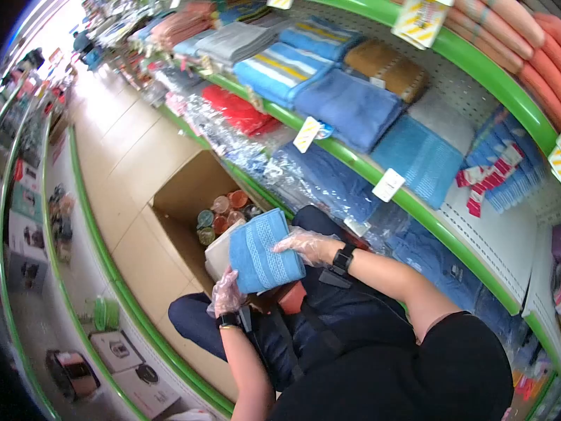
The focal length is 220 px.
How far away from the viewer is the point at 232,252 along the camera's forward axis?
52.5 centimetres

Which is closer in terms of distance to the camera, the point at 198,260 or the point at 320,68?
the point at 320,68

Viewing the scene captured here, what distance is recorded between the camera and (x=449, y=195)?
386 millimetres

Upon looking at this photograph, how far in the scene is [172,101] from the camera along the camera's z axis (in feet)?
3.81

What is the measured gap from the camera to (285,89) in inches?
15.82

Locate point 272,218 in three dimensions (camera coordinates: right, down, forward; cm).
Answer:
(-1.9, 1.7, 48.4)

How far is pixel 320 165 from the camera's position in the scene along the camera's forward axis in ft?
2.16

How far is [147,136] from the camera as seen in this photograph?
142.2cm

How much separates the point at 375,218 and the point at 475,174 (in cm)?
33.0

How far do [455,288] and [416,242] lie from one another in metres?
0.22

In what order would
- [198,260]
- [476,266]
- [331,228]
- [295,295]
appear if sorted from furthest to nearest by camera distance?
1. [198,260]
2. [331,228]
3. [295,295]
4. [476,266]

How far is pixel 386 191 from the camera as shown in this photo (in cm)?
41.1

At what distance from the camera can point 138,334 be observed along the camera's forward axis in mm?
829

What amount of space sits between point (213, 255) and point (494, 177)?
0.87 meters

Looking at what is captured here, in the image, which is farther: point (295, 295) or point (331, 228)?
point (331, 228)

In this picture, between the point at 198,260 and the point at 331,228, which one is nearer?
the point at 331,228

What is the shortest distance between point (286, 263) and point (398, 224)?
0.39 m

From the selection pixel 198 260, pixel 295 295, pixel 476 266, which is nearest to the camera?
pixel 476 266

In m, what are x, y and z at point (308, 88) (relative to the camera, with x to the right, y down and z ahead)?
(0.054, -0.261, 0.408)

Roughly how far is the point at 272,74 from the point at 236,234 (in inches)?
15.26

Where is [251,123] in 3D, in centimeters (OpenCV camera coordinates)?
(-10.8, -31.5, 74.0)

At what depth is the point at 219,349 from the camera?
0.48 m

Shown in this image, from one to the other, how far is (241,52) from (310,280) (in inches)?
25.67
